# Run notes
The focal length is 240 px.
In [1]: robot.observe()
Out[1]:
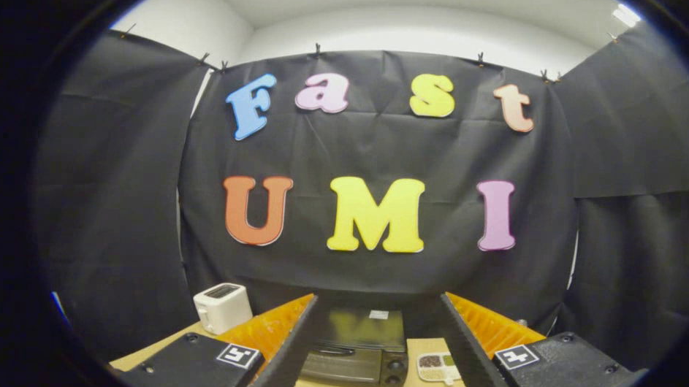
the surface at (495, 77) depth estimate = 83.5cm
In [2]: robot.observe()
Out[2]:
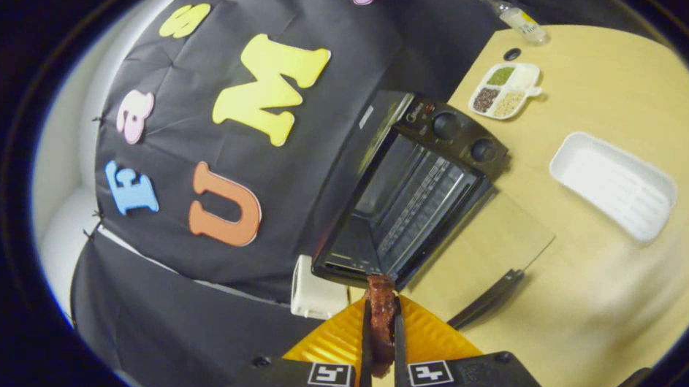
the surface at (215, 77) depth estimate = 59.6cm
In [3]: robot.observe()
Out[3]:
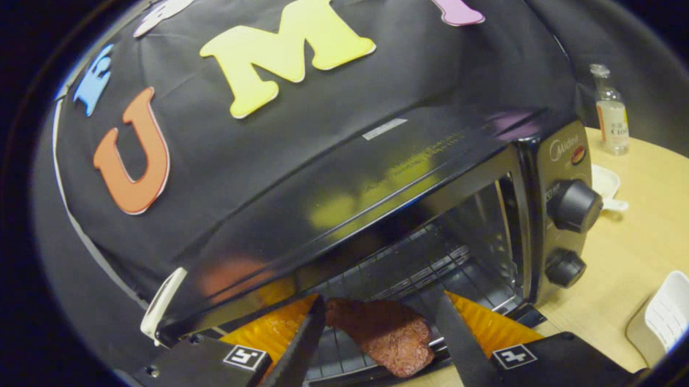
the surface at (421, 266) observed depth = 23.4cm
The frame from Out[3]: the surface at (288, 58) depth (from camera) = 44.1cm
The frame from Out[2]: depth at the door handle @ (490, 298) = 21.6cm
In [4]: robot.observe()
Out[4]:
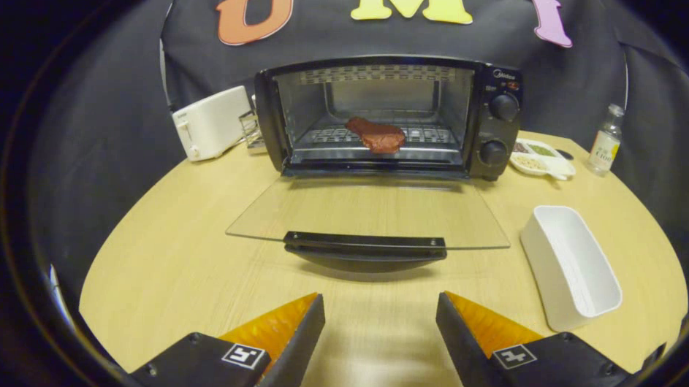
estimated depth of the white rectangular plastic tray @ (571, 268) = 15.5cm
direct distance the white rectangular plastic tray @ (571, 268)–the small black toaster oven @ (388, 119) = 44.8cm
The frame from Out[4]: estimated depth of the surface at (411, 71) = 30.7cm
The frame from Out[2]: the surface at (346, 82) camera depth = 62.6cm
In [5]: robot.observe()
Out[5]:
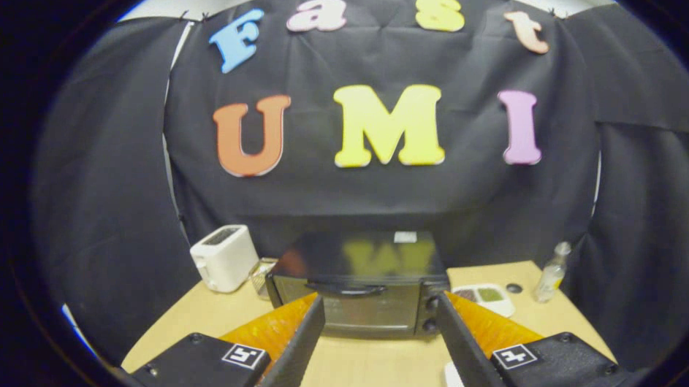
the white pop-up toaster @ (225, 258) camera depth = 59.6cm
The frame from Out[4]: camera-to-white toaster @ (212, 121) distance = 47.4cm
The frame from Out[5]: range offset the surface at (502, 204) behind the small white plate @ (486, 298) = 21.9cm
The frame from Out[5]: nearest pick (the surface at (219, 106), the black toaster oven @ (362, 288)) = the black toaster oven @ (362, 288)
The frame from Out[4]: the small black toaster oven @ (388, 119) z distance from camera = 46.8cm
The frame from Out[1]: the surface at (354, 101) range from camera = 93.2cm
